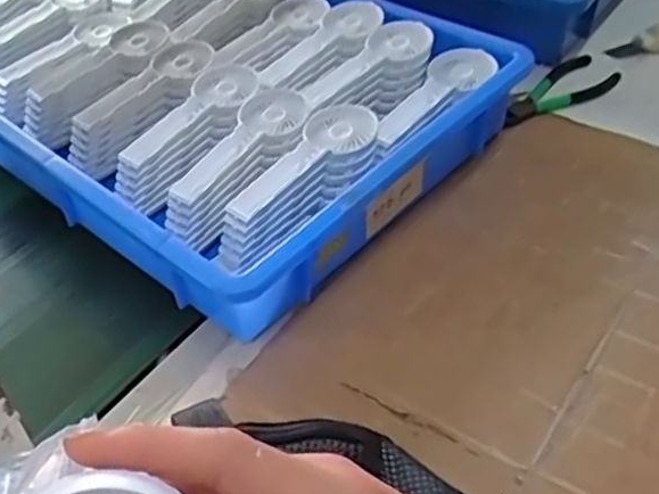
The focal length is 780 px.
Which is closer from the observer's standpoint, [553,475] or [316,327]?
[553,475]

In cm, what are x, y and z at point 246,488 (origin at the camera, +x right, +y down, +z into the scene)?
(-2.2, 6.4, 20.2)

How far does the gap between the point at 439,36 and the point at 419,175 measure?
146 millimetres

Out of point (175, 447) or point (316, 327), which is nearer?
point (175, 447)

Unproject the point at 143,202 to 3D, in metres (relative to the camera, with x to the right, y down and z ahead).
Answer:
(-0.149, -0.036, 0.618)

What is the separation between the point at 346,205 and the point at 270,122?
0.426ft

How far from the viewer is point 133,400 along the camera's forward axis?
1.722 ft

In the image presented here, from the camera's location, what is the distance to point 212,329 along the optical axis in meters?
0.55

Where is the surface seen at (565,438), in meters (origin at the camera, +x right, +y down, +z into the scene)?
(0.147, 0.120, 0.489)

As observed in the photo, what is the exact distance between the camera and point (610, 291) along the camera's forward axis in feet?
1.91

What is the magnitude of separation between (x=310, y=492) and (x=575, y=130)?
0.60 meters

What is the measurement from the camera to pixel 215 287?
0.49m

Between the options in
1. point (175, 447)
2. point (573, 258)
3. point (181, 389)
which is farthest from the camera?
point (573, 258)

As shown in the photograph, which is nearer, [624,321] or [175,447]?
[175,447]

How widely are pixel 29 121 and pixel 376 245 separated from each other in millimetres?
327

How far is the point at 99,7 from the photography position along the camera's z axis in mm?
777

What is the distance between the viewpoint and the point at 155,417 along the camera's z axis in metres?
0.52

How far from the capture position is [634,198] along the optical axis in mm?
640

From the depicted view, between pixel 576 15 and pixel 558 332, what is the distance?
0.36 m

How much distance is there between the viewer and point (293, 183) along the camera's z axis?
1.873 ft

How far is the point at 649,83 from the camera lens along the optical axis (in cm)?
81.8

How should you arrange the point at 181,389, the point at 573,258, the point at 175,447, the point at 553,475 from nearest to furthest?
1. the point at 175,447
2. the point at 553,475
3. the point at 181,389
4. the point at 573,258

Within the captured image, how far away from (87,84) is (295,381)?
34.4cm
